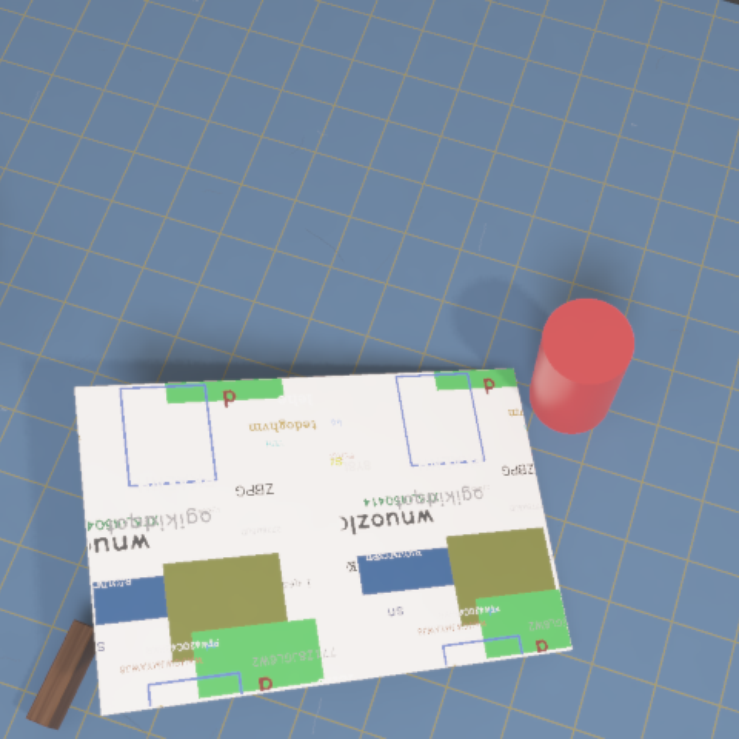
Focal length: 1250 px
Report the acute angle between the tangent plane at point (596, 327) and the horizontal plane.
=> 0°
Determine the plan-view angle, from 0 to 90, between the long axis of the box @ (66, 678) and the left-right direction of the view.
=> 67°
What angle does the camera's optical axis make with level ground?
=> 70°
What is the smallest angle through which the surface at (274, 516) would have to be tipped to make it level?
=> 19°
